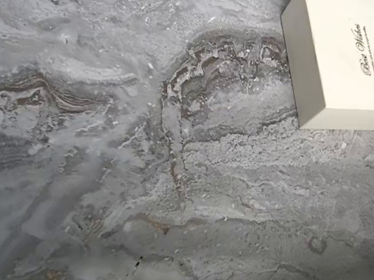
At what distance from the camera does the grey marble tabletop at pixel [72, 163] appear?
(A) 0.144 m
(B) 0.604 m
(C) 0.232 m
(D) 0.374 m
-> C
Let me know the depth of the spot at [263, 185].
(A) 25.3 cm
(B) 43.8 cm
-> A
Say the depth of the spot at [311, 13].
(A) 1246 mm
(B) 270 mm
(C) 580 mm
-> B
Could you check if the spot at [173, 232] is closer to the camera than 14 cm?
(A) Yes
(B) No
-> B
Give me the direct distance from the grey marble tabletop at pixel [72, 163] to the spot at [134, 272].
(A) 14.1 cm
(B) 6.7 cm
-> B
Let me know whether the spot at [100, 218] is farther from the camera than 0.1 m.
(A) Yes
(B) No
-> A
